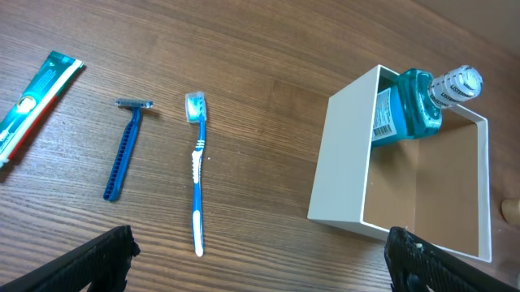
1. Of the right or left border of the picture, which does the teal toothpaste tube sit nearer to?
left
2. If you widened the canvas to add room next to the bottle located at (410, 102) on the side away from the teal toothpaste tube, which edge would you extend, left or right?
right
